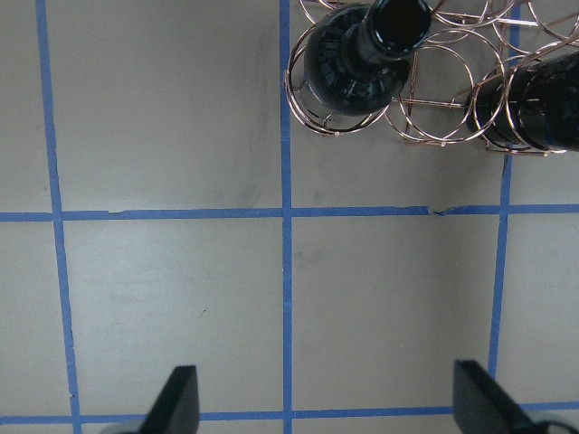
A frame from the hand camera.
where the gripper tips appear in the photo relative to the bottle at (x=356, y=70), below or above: below
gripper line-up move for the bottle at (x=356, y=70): right by 0.027 m, up by 0.137 m
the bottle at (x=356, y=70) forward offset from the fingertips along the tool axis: 0.101 m
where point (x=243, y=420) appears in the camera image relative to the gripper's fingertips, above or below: below
